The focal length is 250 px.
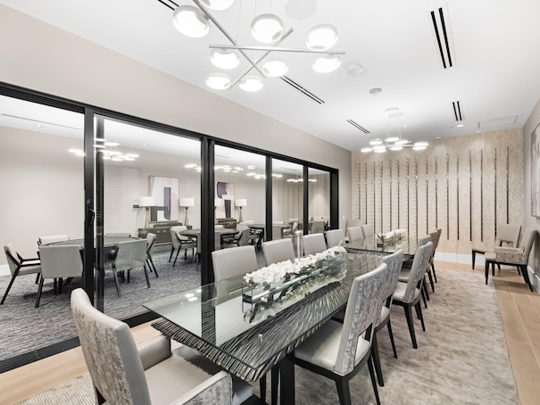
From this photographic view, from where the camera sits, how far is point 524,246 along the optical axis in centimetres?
417

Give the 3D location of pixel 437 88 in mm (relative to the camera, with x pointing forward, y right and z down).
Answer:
(3523, 2407, -1630)

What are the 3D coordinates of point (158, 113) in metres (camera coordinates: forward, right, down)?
(3.09, -1.37, -1.09)

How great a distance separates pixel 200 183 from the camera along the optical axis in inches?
143

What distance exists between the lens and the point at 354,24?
228 centimetres

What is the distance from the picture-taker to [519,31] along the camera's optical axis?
2.35 meters

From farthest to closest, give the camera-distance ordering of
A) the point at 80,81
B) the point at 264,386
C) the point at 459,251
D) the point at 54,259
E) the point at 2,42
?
the point at 459,251
the point at 54,259
the point at 80,81
the point at 2,42
the point at 264,386

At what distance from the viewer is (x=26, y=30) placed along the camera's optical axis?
7.22 ft

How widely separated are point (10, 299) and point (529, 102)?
28.3 feet

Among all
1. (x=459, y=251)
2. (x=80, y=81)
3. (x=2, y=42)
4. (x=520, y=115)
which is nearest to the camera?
(x=2, y=42)

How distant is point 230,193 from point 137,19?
8.66 ft

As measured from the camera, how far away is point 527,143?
479cm

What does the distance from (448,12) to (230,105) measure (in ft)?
9.40

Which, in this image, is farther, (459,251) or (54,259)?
(459,251)

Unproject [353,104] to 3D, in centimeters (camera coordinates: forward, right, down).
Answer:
(411, 140, -162)

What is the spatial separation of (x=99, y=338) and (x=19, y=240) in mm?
6409

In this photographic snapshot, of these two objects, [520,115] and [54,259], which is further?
[520,115]

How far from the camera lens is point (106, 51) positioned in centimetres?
267

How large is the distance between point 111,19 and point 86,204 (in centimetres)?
175

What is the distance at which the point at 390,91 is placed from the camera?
3.61m

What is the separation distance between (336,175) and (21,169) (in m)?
7.30

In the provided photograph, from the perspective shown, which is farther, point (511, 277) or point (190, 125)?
point (511, 277)

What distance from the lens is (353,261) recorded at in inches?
110
